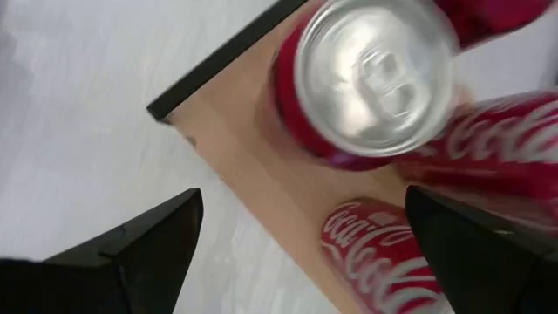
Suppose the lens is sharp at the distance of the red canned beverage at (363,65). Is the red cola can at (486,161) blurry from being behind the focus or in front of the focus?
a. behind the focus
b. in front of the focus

a

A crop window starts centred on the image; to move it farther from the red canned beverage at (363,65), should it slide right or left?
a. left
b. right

a

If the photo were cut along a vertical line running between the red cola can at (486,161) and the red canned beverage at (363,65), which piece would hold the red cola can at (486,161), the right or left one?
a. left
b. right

b

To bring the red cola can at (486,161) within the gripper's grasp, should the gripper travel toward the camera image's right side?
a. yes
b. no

a

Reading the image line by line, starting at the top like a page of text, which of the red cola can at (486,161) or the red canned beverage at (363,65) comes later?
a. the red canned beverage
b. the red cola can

b

